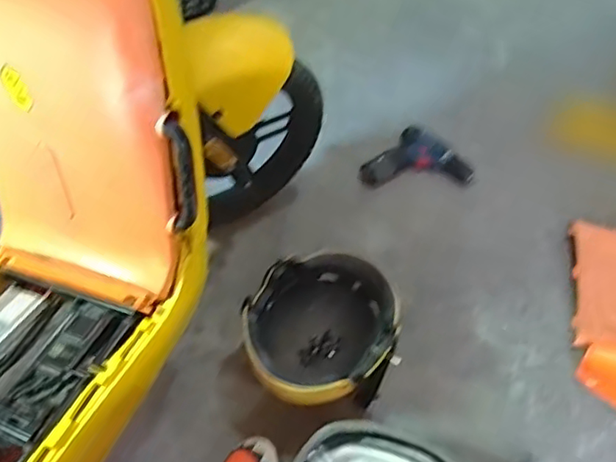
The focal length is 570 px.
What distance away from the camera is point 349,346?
0.922 m

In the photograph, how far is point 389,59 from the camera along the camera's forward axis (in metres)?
1.450

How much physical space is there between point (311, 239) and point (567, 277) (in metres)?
0.478

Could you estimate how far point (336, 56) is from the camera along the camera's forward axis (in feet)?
4.717

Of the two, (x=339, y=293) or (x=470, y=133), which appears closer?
(x=339, y=293)

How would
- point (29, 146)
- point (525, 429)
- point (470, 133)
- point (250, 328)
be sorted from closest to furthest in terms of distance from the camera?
point (29, 146)
point (250, 328)
point (525, 429)
point (470, 133)

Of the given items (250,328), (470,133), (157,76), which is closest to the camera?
(157,76)

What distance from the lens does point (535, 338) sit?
987mm

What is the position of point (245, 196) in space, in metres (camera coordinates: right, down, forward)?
(-0.119, -0.065, 1.098)

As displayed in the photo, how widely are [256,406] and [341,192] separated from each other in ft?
1.548

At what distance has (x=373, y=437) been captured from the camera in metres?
0.809

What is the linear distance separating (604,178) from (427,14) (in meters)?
0.720

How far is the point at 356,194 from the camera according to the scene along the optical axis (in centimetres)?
117.0

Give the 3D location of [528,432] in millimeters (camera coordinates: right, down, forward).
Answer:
(343, 312, 892)

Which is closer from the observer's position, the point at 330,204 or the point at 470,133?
the point at 330,204

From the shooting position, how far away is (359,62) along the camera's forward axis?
4.711ft

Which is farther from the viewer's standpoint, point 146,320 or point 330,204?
point 330,204

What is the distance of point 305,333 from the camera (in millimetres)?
937

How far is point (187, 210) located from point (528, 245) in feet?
2.345

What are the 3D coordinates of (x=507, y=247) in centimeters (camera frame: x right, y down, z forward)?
(38.4, 3.2, 110.5)

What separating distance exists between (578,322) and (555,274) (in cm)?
10.8

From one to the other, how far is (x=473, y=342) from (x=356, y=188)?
38.4 cm

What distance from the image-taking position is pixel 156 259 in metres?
0.706
